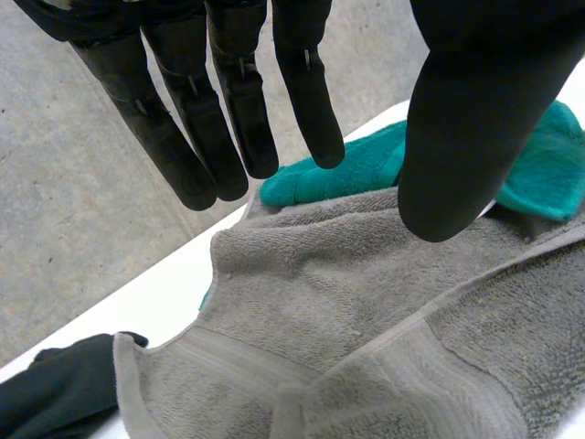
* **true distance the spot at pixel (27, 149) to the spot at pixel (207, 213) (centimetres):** 29.9
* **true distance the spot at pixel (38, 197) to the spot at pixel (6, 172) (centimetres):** 5.1
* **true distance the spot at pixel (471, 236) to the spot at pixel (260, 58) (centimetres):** 59.8
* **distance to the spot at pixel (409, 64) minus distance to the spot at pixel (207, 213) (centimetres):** 26.8
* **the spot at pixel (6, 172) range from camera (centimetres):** 51.9
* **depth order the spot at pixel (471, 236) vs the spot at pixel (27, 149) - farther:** spot at pixel (27, 149)
